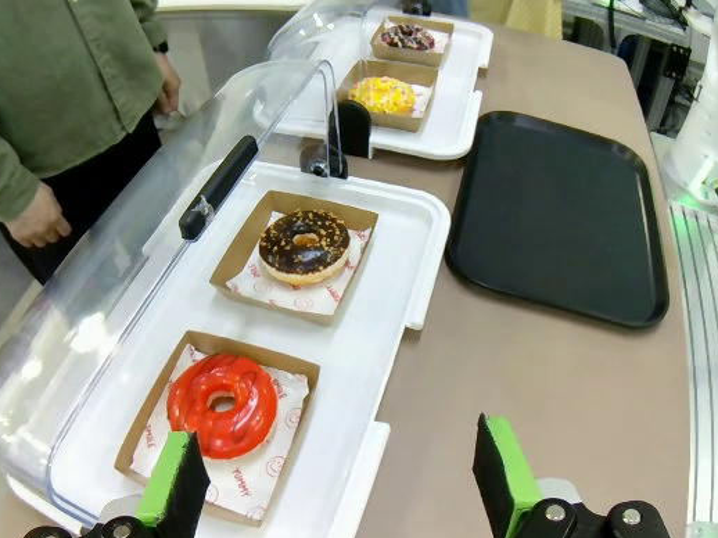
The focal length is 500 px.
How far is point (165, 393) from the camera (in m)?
0.428
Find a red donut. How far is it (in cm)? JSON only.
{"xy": [232, 433], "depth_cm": 37.9}
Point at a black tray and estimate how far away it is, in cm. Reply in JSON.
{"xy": [555, 228], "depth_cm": 54.2}
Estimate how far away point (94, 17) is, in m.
0.601
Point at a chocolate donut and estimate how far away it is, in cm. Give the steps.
Location: (305, 246)
Opposite edges: (259, 247), (348, 247)
Size in pixels = 348 − 259 = 89 px
Actual size ≈ 9.0 cm
Distance from the camera = focal length × actual size ÷ size in pixels = 500 × 9.0 ÷ 89 = 50.6 cm
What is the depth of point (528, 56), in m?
0.819
